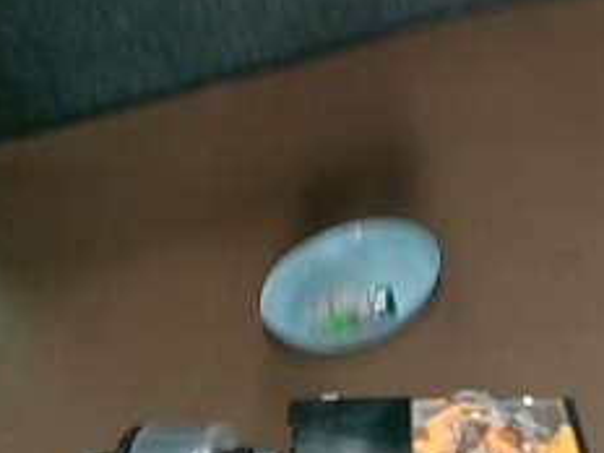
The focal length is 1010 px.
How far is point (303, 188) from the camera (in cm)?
122.3
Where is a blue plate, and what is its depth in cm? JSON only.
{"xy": [352, 285], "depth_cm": 100.5}
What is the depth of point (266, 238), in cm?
114.4
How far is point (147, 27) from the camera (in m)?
1.569
